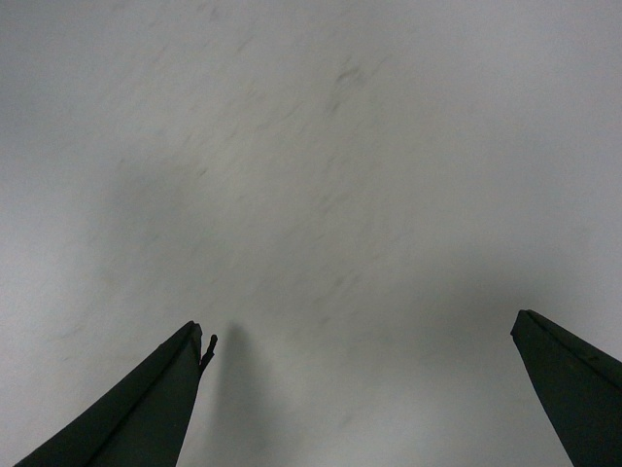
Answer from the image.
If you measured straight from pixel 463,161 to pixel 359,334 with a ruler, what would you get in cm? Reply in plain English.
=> It's about 8.2 centimetres.
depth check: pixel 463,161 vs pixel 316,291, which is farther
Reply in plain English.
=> I think pixel 463,161.
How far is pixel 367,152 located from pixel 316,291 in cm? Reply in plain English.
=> roughly 5.5 centimetres
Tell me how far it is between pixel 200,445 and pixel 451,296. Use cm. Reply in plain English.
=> That's roughly 9.6 centimetres.
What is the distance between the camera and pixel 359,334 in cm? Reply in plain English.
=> Somewhere near 13.0 centimetres.
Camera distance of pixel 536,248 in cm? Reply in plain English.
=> About 15.6 centimetres.
